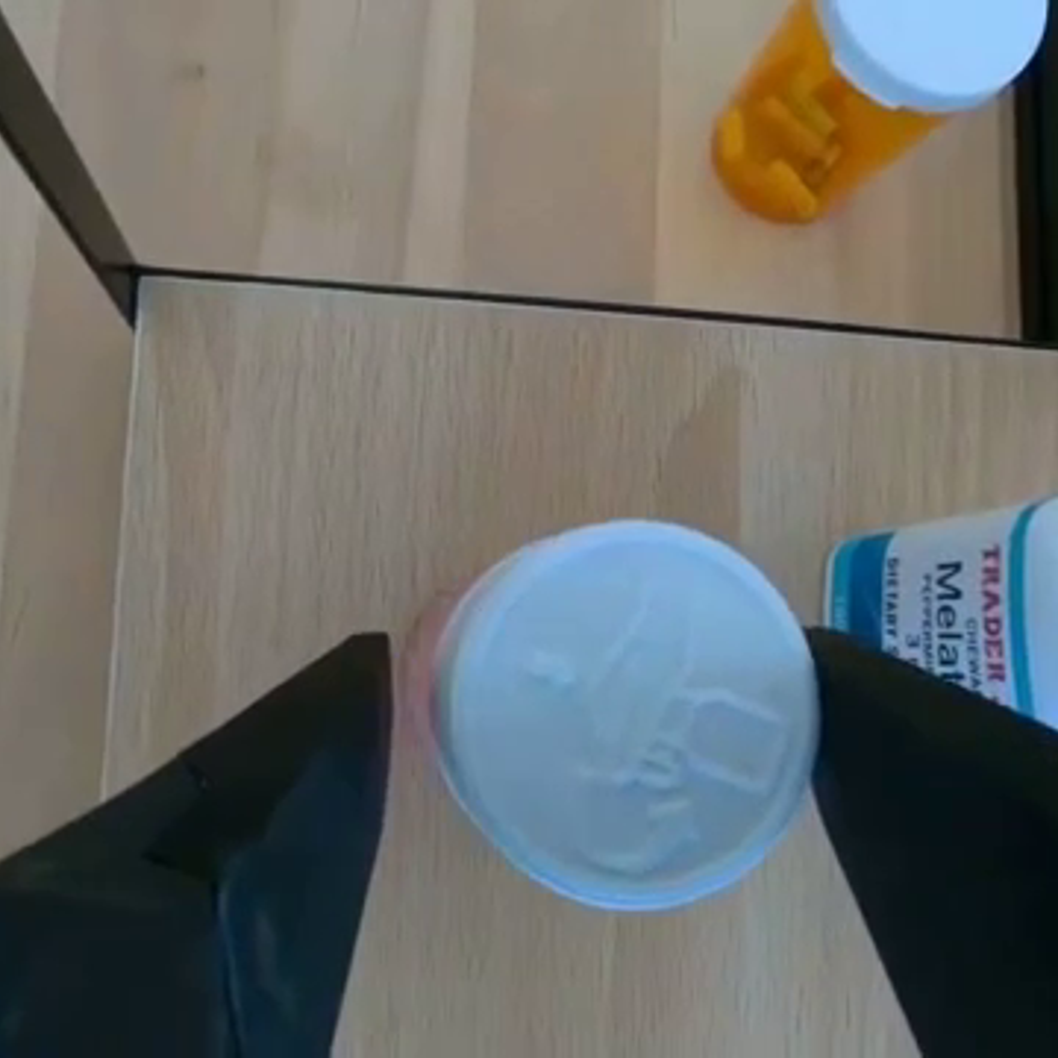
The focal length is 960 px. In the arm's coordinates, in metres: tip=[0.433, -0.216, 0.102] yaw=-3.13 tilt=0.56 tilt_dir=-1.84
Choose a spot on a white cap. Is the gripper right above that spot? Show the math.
White cap: at (627, 689)
Spot straight below the gripper: (594, 690)
Offset right in the image ~ -0.002 m
Offset up in the image ~ 0.000 m
Image right, in the arm's axes = (cos(yaw), sin(yaw)) = (cos(-3.13), sin(-3.13)) = (-1.000, -0.012)
Image up, in the arm's axes = (-sin(yaw), cos(yaw)) = (0.012, -1.000)
Move = offset right * image right + offset up * image up = -0.002 * (-1.000, -0.012) + 0.000 * (0.012, -1.000) = (0.002, 0.000) m
Goal = tip + move = (0.433, -0.216) + (0.002, 0.000) = (0.435, -0.216) m
Length of the move = sqrt(0.002**2 + 0.000**2) = 0.002 m
Lined up (within 0.02 m)? 0.002 < 0.02, so yes
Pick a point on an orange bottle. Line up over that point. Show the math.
Orange bottle: at (874, 69)
Spot straight below the gripper: (594, 690)
Offset right in the image ~ 0.066 m
Offset up in the image ~ 0.115 m
Image right, in the arm's axes = (cos(yaw), sin(yaw)) = (cos(-3.13), sin(-3.13)) = (-1.000, -0.012)
Image up, in the arm's axes = (-sin(yaw), cos(yaw)) = (0.012, -1.000)
Move = offset right * image right + offset up * image up = 0.066 * (-1.000, -0.012) + 0.115 * (0.012, -1.000) = (-0.065, -0.116) m
Goal = tip + move = (0.433, -0.216) + (-0.065, -0.116) = (0.368, -0.332) m
Length of the move = sqrt((-0.065)**2 + (-0.116)**2) = 0.133 m
Lined up already (within 0.02 m)? 0.133 >= 0.02, so no
